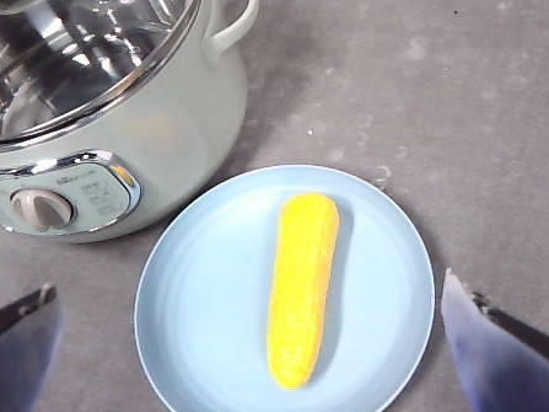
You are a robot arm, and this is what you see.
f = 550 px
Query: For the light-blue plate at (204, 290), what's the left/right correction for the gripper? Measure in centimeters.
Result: left 4
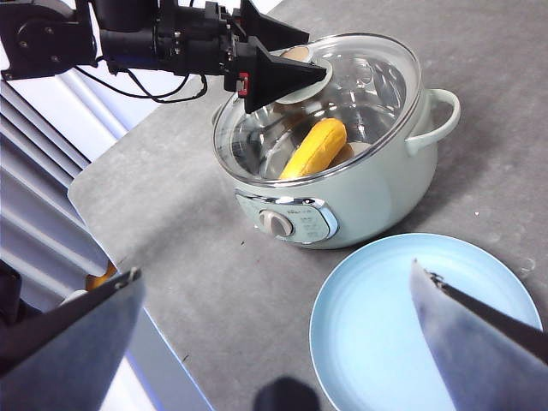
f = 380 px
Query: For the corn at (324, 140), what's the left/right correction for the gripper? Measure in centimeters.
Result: right 5
